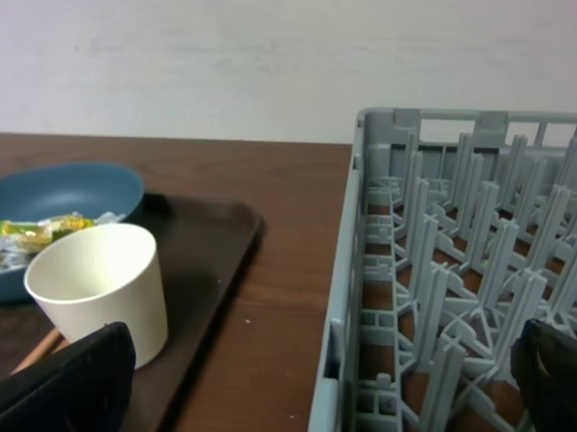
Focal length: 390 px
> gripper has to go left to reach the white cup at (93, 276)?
Yes
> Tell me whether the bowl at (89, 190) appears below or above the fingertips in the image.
Above
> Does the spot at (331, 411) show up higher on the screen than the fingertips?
No
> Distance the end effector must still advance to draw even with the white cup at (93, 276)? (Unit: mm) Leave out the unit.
157
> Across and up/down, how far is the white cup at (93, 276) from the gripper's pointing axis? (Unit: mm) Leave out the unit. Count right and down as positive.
-159, 82
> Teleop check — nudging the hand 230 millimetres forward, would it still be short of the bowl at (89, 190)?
Yes
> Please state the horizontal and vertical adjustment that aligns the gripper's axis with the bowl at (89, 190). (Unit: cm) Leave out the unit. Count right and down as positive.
-26.0, 8.6
